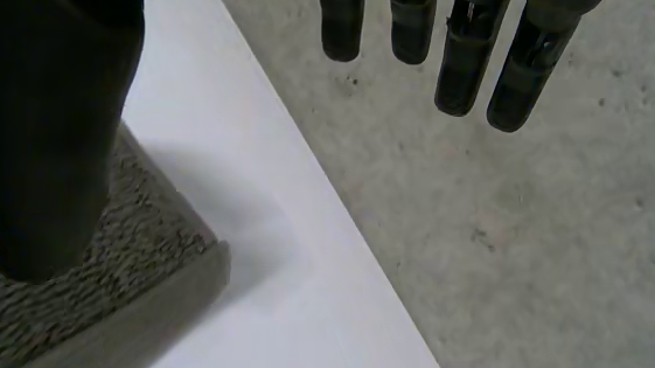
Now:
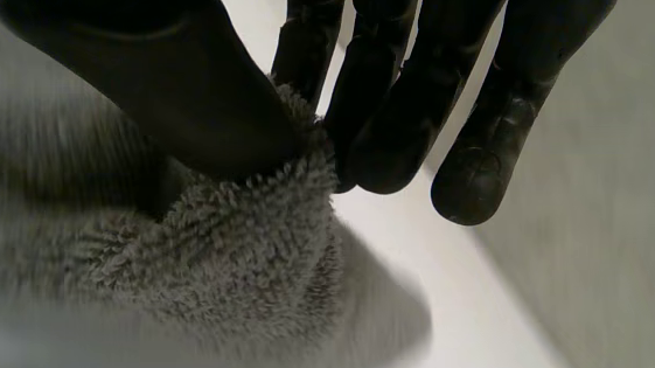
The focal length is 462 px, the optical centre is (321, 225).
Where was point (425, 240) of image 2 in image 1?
[194, 44]
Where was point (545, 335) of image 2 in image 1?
[349, 193]
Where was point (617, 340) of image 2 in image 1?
[418, 193]
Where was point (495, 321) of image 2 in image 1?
[285, 162]
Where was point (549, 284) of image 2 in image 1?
[355, 134]
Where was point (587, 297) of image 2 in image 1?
[393, 147]
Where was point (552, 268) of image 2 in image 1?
[359, 115]
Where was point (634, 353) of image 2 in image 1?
[434, 206]
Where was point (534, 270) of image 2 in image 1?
[340, 118]
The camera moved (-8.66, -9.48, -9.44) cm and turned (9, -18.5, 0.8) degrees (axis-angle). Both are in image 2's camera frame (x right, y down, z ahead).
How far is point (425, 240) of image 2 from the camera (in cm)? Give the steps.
Same point in image 1: (194, 44)
Lens distortion: small
With the camera's turn undone = (194, 44) rotated by (-9, 18.5, -0.8) degrees = (347, 129)
Disparity in y = 129 - 240 = -111 px
Pixels from centre = 129 - 225 = -96 px
Depth = (focal length * move down - pixels from centre * move ahead) / disparity = (462 * (-9.48) - (-96) * (-9.44)) / (-111) = (-4379.76 - 906.24) / (-111) = -5286 / (-111) = 47.6 cm
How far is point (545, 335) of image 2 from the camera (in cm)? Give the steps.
Same point in image 1: (349, 193)
Lens distortion: small
With the camera's turn undone = (349, 193) rotated by (-9, 18.5, -0.8) degrees = (508, 265)
Disparity in y = 265 - 335 = -70 px
Pixels from centre = 265 - 225 = 40 px
Depth = (focal length * move down - pixels from centre * move ahead) / disparity = (462 * (-9.48) - 40 * (-9.44)) / (-70) = (-4379.76 - (-377.6)) / (-70) = -4002.16 / (-70) = 57.2 cm
